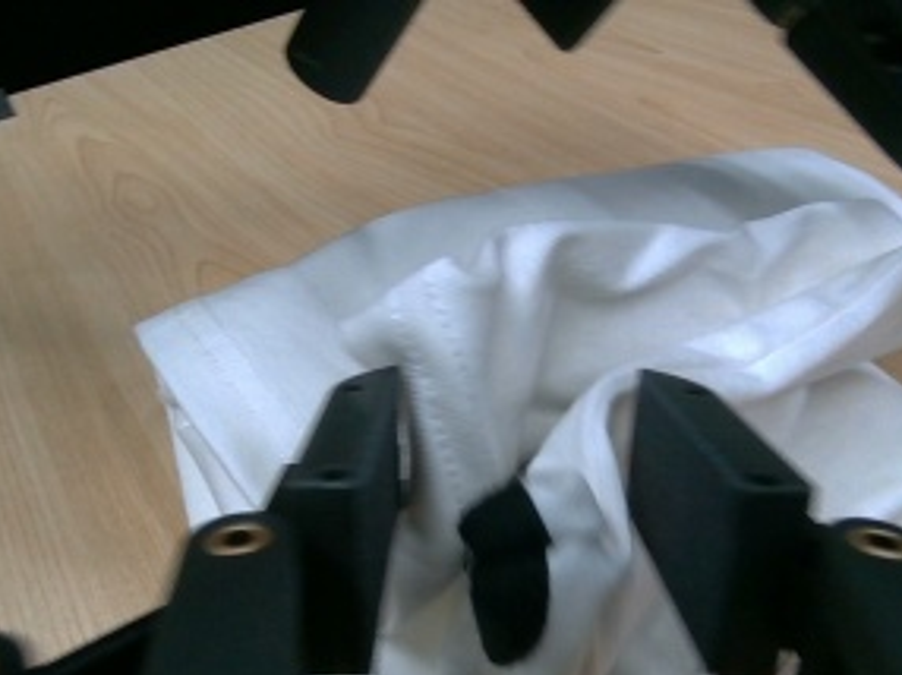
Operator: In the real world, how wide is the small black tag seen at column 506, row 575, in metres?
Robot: Around 0.011 m
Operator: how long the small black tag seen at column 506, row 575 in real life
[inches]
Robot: Around 0.9 in
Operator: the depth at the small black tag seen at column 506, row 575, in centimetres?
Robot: Around 9.4 cm
